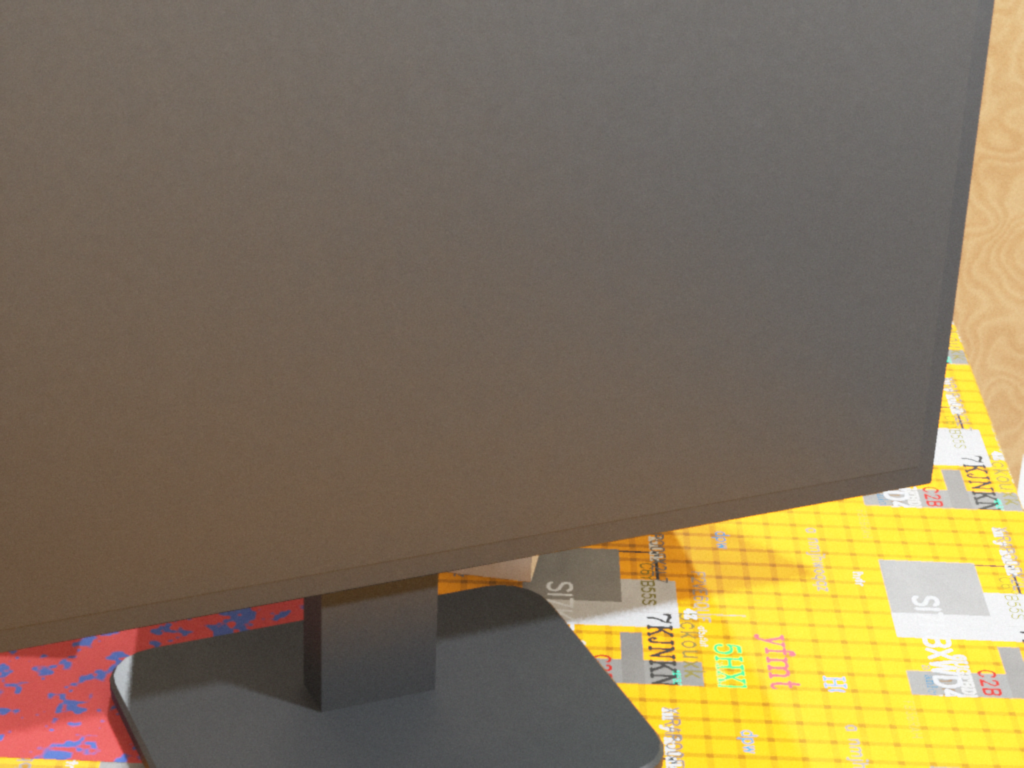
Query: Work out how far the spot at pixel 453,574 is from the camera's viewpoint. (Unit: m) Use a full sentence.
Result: The estimated depth of the spot at pixel 453,574 from the camera is 1.203 meters.
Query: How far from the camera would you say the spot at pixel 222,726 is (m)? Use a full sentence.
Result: From the lens, the spot at pixel 222,726 is about 1.057 meters away.
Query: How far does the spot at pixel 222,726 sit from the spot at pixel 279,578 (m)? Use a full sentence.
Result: The straight-line distance between the spot at pixel 279,578 and the spot at pixel 222,726 is 0.084 meters.
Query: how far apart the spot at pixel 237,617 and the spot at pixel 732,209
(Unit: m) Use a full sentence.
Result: The 3D distance between the spot at pixel 237,617 and the spot at pixel 732,209 comes to 0.324 meters.
